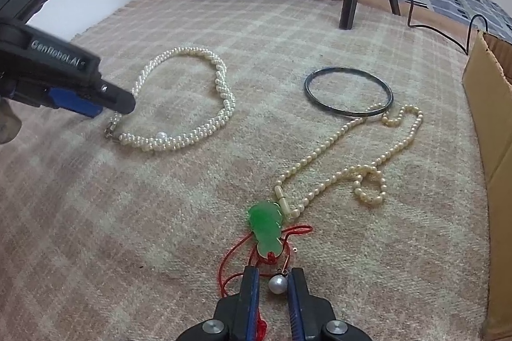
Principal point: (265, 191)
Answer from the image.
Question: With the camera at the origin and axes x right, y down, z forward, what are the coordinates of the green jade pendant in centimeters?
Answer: -0.2, 1.1, 13.5

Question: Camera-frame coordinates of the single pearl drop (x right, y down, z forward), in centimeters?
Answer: 0.4, 3.7, 11.9

